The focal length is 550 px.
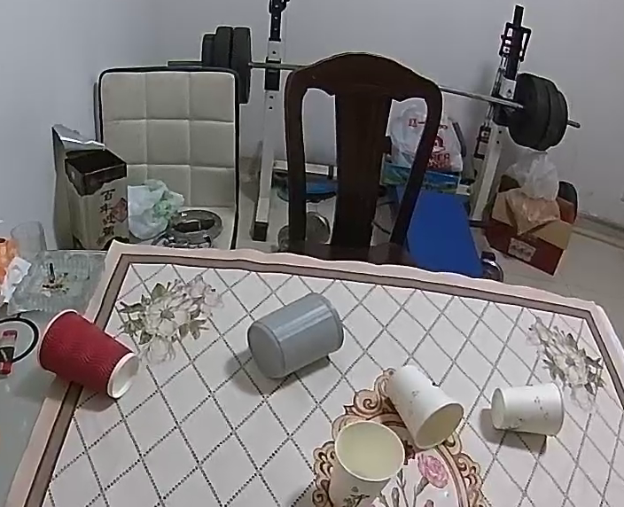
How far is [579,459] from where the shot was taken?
641mm

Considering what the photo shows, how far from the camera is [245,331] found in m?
0.740

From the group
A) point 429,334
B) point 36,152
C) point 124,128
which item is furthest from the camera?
point 124,128

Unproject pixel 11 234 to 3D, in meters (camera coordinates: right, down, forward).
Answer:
(-0.464, -0.048, 0.765)

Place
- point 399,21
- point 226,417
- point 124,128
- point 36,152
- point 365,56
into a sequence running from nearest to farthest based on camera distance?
point 226,417 → point 36,152 → point 365,56 → point 124,128 → point 399,21

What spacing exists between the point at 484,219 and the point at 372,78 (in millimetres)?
1316

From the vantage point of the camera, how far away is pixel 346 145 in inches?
55.69

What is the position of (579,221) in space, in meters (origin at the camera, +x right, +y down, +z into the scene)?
(1.512, -0.260, 2.814)

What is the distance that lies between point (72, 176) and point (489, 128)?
5.952 ft

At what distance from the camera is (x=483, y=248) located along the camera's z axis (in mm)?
2391

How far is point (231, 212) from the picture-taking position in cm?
156.1

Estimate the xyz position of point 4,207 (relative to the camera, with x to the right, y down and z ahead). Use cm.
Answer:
(-58.6, -11.4, 94.6)

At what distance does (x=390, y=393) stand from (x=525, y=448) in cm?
20.1

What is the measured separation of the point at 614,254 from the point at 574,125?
0.885 m

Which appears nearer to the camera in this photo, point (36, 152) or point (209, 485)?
point (209, 485)

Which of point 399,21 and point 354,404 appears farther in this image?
point 399,21

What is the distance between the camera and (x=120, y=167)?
47.02 inches

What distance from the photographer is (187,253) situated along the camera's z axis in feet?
2.874

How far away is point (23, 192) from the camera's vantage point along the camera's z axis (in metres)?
1.031

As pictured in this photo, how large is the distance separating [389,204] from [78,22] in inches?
49.45

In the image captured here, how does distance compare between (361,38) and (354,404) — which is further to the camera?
(361,38)

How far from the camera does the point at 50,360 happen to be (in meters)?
0.584

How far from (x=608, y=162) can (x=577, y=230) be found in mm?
429
